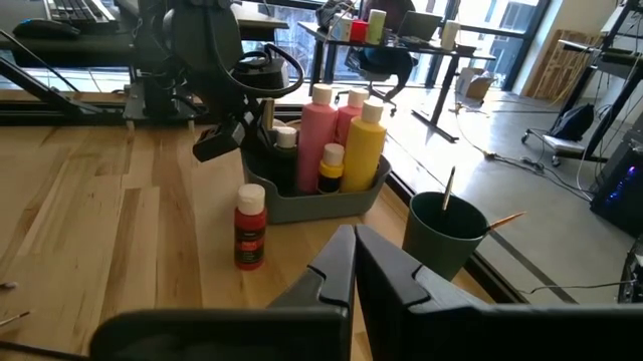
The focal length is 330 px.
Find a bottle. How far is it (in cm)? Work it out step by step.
Position in the image: (367, 133)
Opposite edges: (357, 191), (372, 100)
Apparent size = √((372 − 357)² + (191 − 100)²) = 92 px
Real size ≈ 12.8 cm
Distance = focal length × real size ÷ apparent size = 330 × 12.8 ÷ 92 = 45.9 cm
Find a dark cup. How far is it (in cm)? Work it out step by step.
Position in the image: (438, 252)
Opposite edges: (410, 208), (472, 252)
Apparent size = √((472 − 410)² + (252 − 208)²) = 76 px
Real size ≈ 7.5 cm
Distance = focal length × real size ÷ apparent size = 330 × 7.5 ÷ 76 = 32.6 cm
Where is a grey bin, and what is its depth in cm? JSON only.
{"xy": [313, 207], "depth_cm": 43.9}
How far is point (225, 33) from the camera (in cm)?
30.0
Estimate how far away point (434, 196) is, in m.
0.365
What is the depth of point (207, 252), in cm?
38.3
